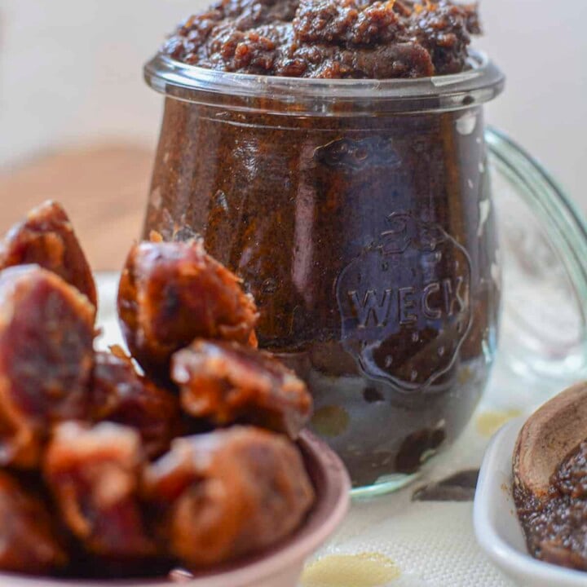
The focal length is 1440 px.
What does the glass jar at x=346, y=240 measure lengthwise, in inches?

3.3

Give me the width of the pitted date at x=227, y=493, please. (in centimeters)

2.0

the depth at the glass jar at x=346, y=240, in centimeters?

28.7

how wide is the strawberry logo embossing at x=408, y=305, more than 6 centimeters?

No

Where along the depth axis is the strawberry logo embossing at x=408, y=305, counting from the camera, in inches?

11.5

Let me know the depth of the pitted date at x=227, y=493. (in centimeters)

22.3

